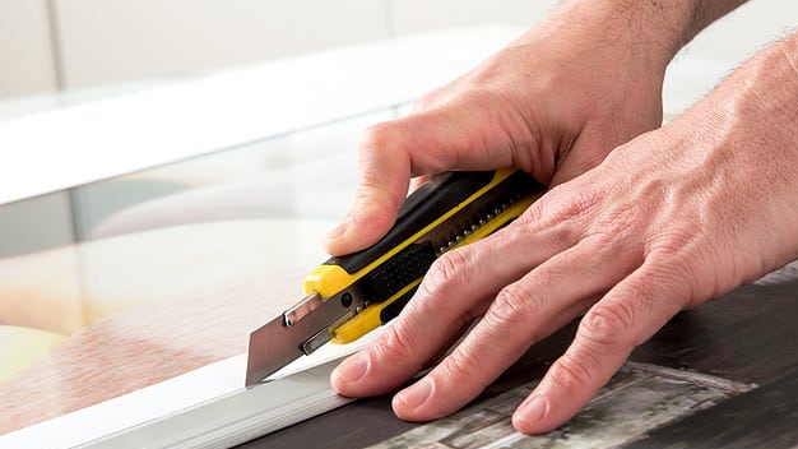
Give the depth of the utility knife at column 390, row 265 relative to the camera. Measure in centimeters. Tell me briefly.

Approximately 72.6 cm.

